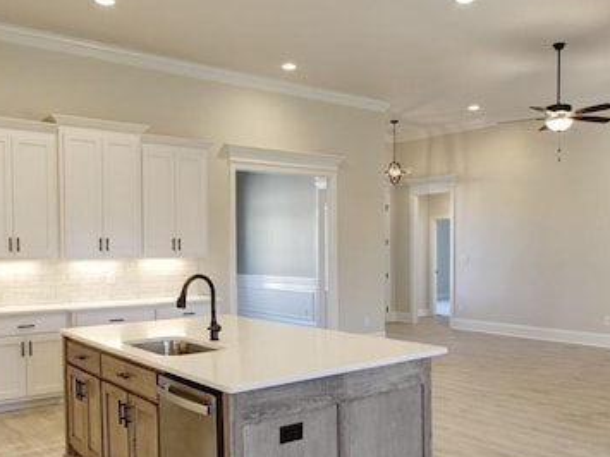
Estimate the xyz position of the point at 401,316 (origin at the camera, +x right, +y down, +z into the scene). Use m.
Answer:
(1.87, 1.71, 11.32)

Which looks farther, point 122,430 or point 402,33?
point 402,33

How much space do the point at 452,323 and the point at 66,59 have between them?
23.8ft

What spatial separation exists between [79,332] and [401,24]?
12.4ft

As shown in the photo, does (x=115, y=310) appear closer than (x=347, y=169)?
Yes

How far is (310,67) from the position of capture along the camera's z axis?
7.01 m

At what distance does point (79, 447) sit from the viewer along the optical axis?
394 centimetres

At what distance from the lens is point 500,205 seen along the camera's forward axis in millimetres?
9582

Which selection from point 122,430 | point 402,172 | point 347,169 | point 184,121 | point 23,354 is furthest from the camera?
point 402,172

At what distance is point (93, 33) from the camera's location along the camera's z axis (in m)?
5.99

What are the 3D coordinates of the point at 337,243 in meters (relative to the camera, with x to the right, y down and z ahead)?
(0.46, 0.21, 8.12)

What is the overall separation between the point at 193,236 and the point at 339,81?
8.85 ft

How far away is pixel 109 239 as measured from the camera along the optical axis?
19.8 ft

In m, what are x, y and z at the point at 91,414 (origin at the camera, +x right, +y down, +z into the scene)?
(-1.28, 1.13, 3.70)

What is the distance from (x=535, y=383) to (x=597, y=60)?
363 centimetres

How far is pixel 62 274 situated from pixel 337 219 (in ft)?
11.6

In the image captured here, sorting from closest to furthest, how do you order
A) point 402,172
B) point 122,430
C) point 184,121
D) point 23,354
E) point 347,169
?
point 122,430 → point 23,354 → point 184,121 → point 347,169 → point 402,172

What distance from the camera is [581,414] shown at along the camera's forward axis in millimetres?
4784

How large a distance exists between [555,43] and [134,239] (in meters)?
4.66

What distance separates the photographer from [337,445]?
8.73 ft

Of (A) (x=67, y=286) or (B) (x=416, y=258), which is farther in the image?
(B) (x=416, y=258)

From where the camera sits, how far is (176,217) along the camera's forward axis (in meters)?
6.47

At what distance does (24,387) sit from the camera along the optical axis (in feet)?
17.5
